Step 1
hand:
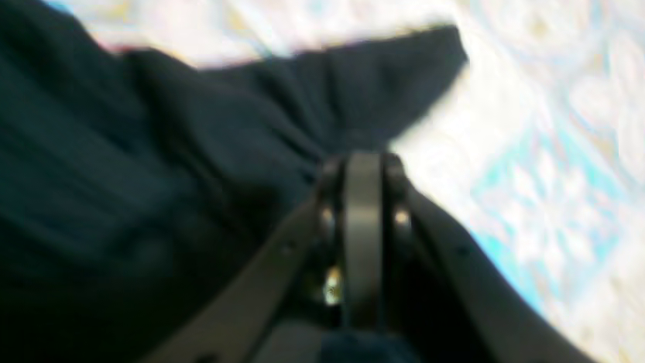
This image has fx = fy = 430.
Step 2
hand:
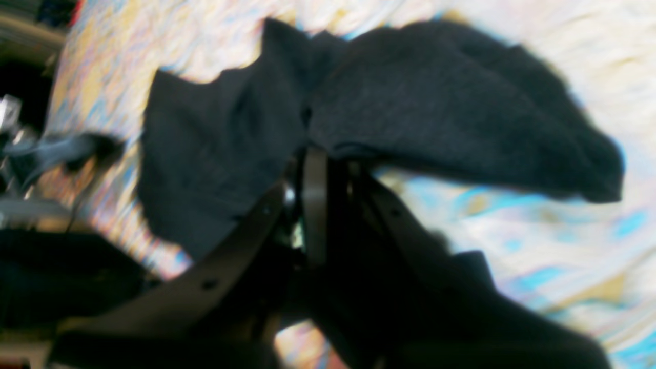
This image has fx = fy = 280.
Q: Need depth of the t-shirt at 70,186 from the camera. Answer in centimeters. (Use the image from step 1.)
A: about 16 cm
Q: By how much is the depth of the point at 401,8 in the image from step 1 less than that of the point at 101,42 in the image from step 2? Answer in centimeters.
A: 30 cm
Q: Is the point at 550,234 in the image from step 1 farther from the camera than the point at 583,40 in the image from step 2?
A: yes
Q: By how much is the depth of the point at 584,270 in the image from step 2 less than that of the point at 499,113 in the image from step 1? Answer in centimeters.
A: 10 cm
